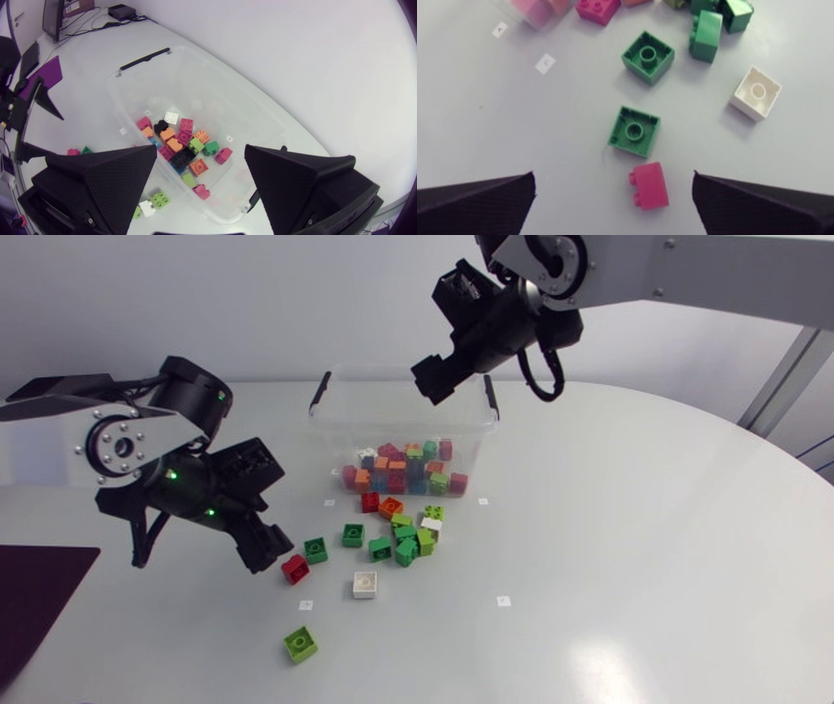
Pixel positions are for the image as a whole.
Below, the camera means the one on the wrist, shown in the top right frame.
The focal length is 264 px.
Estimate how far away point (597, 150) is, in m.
0.220
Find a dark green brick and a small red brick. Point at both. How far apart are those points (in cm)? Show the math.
Dark green brick: at (633, 131), depth ~ 20.6 cm
Small red brick: at (648, 184), depth ~ 17.5 cm
Gap across the image ~ 3.5 cm
Depth gap = 20.6 - 17.5 = 3.1 cm
Distance = sqrt(gap across the image**2 + depth gap**2) = sqrt(3.5**2 + 3.1**2) = 4.7 cm
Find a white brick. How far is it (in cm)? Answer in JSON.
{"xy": [755, 93], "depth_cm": 18.5}
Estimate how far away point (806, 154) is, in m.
0.181
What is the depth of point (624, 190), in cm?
20.7
